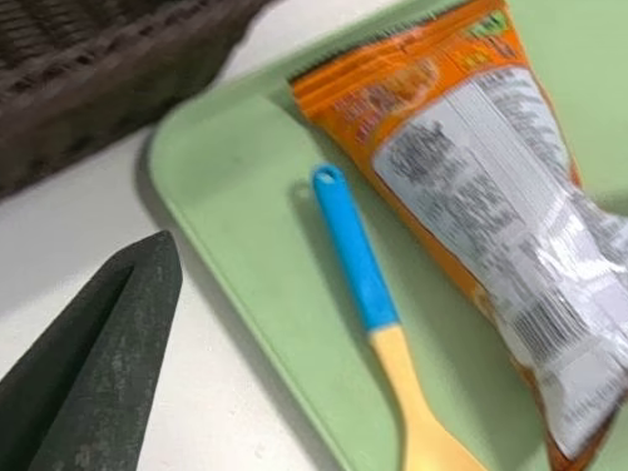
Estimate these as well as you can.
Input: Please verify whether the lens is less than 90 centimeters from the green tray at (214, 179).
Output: Yes
